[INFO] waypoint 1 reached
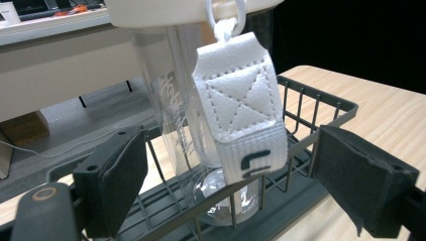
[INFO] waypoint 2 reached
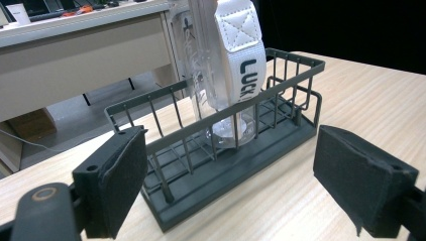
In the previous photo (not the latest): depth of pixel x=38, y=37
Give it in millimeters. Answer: About 1122 millimetres
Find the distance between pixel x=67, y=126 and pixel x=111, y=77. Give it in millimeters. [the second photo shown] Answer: About 598 millimetres
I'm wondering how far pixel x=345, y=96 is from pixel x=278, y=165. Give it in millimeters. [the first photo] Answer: About 378 millimetres
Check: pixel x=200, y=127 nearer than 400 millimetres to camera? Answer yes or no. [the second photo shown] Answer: Yes
